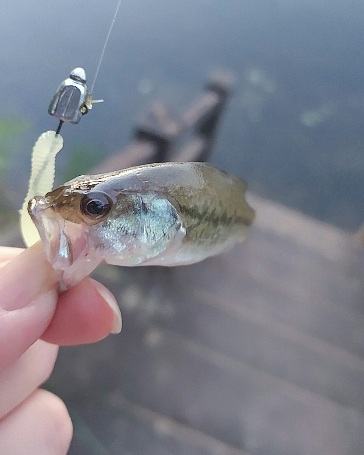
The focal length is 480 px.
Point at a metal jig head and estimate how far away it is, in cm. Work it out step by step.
Pixel: (72, 99)
Edges: (57, 133), (83, 69)
Span in pixels = sqrt((83 - 57)^2 + (133 - 69)^2) = 69 px
Real span: about 1.5 cm
Distance from the camera = focal length * real span / span in pixels = 480 * 1.5 / 69 = 10.4 cm
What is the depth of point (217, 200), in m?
0.14
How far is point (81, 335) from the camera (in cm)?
15.1
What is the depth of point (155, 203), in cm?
12.1
